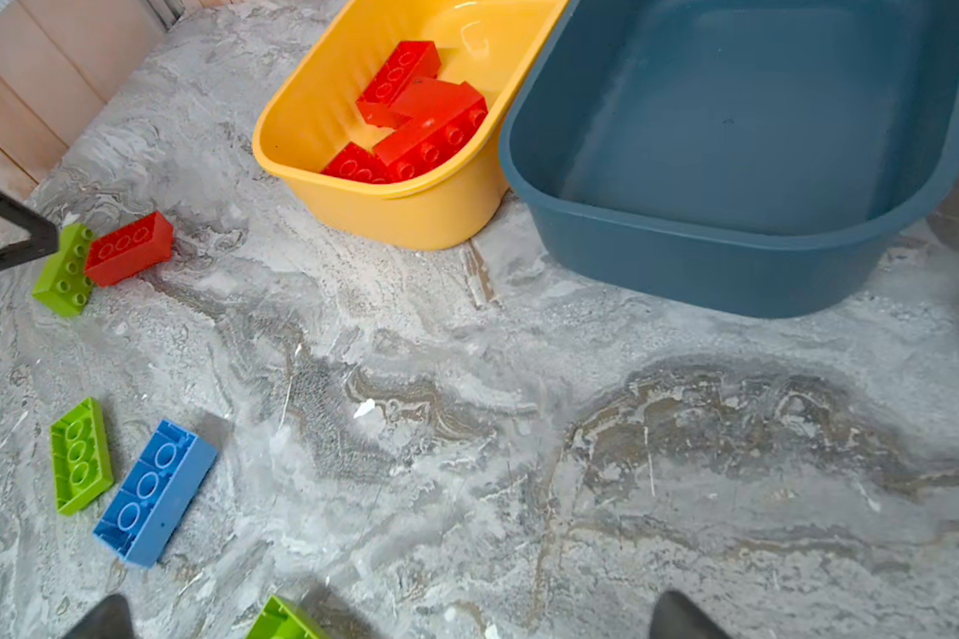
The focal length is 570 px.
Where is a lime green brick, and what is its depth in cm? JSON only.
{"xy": [63, 289], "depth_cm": 44.1}
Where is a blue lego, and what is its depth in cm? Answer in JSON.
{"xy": [136, 527], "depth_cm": 29.6}
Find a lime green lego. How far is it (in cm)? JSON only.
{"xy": [80, 448], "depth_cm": 35.9}
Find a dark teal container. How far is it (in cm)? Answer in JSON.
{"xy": [738, 122], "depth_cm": 30.7}
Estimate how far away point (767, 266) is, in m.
0.22
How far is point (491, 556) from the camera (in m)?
0.24
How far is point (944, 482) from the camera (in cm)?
20.0
